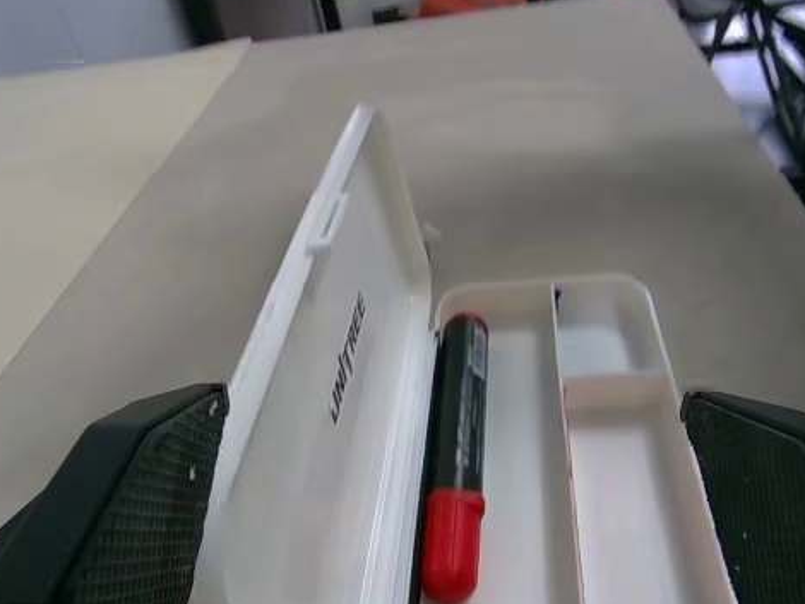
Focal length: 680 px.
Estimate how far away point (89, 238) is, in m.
0.408
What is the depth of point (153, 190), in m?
0.445
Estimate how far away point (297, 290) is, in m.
0.146
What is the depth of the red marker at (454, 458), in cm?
20.4
